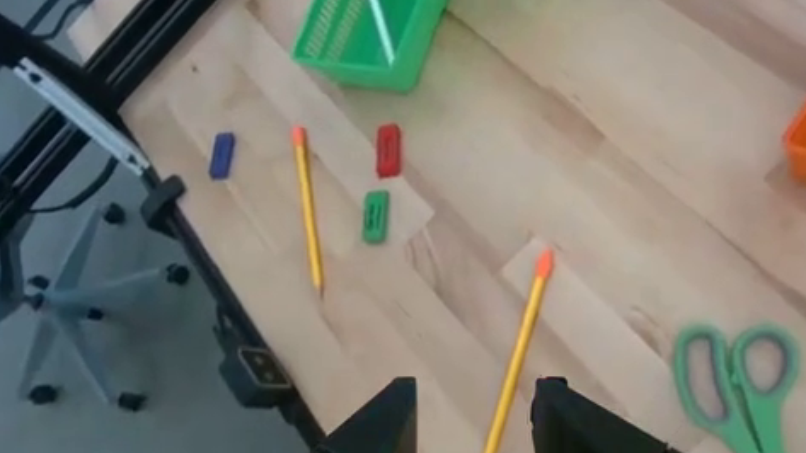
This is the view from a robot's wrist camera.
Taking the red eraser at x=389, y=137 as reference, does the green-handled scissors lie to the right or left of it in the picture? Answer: right
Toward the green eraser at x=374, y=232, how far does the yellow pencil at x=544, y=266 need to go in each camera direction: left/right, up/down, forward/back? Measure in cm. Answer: left by 13.8; up by 3.4; forward by 6.0
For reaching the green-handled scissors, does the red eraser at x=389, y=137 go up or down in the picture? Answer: down
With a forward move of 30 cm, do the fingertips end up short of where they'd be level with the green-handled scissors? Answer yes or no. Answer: no
